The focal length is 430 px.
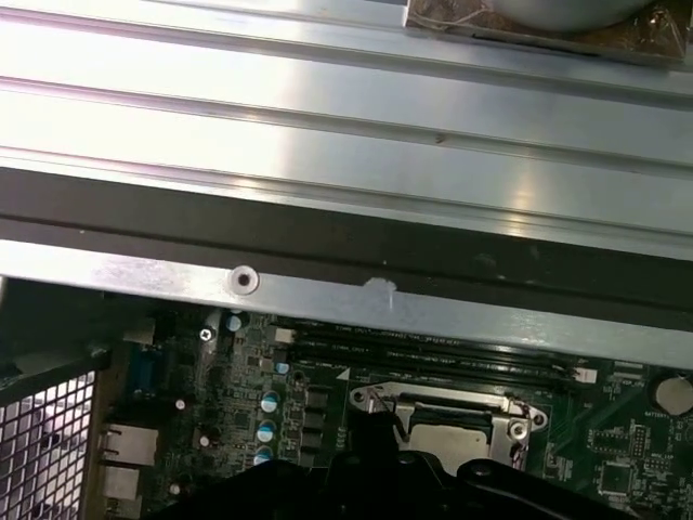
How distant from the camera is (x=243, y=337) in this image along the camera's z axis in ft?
0.725

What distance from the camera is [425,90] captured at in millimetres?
247

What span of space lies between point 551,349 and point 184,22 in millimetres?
263

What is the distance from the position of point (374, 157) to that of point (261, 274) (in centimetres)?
18.8

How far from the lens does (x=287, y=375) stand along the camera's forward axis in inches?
8.69

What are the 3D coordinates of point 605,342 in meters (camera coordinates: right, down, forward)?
(0.045, 0.013, 0.073)

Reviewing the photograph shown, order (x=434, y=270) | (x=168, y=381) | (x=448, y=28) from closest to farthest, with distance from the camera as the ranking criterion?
(x=434, y=270) < (x=168, y=381) < (x=448, y=28)

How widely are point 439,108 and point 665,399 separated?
0.195m

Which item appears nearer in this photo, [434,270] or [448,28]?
[434,270]

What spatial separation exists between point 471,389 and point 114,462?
0.173 meters

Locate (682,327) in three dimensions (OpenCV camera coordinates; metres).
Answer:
(0.058, 0.011, 0.073)

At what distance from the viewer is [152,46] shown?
24.4 centimetres

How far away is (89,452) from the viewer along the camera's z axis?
0.184 m

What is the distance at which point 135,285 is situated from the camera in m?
0.073

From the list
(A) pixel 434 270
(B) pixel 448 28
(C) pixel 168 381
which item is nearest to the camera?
(A) pixel 434 270

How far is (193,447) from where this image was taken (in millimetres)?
220

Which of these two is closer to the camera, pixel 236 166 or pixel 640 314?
pixel 640 314

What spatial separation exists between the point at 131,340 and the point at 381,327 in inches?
6.46

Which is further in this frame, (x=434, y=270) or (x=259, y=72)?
(x=259, y=72)

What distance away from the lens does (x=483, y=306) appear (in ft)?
0.239

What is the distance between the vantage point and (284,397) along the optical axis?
22.1 cm

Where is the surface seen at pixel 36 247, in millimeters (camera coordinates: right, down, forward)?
(-52, -3, 72)
